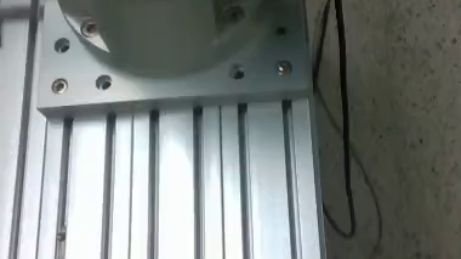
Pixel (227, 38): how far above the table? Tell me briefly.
It's 4.7 cm up.
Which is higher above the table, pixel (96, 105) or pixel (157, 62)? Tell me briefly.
Pixel (157, 62) is higher.
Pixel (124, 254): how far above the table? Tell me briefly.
It's 0.0 cm up.
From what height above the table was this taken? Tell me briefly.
It's 46.3 cm up.
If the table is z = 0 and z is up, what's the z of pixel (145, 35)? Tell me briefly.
It's 7.4 cm up.
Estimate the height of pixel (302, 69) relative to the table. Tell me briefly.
Its height is 2.1 cm.
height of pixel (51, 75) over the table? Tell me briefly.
It's 2.6 cm up.
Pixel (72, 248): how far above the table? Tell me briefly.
It's 0.0 cm up.
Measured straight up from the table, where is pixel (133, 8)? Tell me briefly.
Its height is 10.5 cm.
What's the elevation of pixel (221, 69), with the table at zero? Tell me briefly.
It's 2.5 cm up.
